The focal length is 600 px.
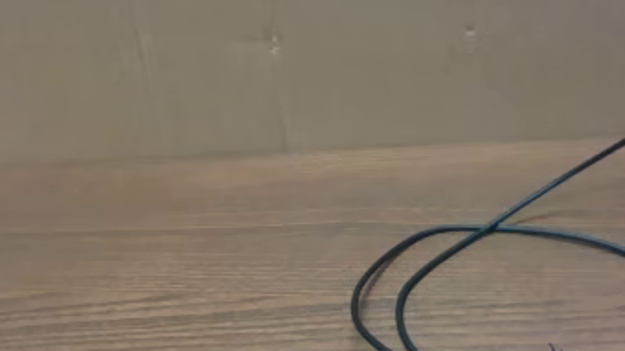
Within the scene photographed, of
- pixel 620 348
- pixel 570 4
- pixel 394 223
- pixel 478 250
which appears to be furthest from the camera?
pixel 570 4

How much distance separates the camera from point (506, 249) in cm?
43.5

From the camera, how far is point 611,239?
42.9cm

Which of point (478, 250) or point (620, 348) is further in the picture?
point (478, 250)

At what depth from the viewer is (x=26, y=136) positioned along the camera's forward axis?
70.0cm

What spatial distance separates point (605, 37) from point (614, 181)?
0.137 meters

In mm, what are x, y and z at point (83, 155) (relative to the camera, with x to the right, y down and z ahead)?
(-274, -24, 697)

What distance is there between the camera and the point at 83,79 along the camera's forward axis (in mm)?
655

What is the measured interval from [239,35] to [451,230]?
29.3cm

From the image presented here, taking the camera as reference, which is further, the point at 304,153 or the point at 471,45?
the point at 304,153

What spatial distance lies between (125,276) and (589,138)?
0.441 meters

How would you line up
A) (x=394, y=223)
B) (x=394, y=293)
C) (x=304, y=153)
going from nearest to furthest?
(x=394, y=293), (x=394, y=223), (x=304, y=153)

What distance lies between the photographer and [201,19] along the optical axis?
1.978 ft

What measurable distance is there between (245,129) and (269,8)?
13.3 cm

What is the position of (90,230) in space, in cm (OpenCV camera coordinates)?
(-20.5, 5.1, 54.0)

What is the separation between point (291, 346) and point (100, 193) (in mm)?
330

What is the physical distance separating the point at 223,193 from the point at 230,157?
87 mm

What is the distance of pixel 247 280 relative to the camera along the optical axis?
440 millimetres

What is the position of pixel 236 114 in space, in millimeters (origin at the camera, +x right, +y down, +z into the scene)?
(-83, -65, 641)

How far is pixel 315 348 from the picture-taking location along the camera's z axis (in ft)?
1.201

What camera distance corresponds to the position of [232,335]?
1.266 feet

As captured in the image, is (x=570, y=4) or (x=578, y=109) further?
(x=578, y=109)

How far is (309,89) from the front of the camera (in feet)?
2.018
